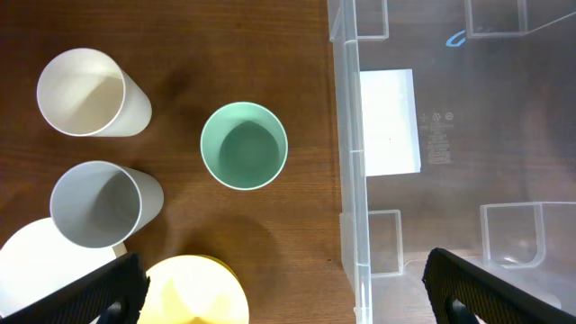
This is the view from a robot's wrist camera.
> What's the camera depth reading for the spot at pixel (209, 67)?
13.6 inches
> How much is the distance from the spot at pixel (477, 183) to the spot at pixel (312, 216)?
8.0 inches
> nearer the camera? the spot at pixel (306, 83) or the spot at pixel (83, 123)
The spot at pixel (83, 123)
